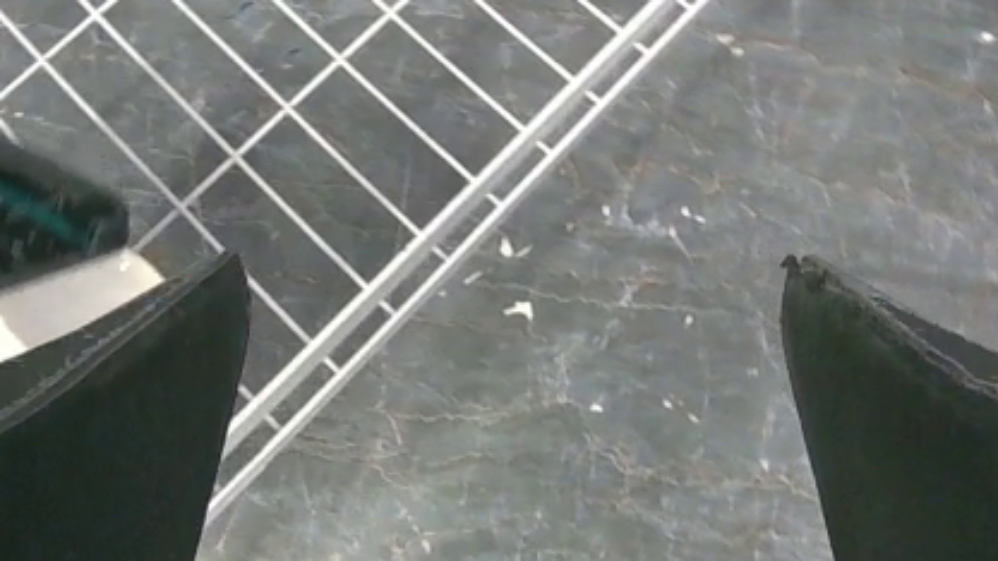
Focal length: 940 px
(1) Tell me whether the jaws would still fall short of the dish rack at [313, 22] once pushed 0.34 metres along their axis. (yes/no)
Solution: no
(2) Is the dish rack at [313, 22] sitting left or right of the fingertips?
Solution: left
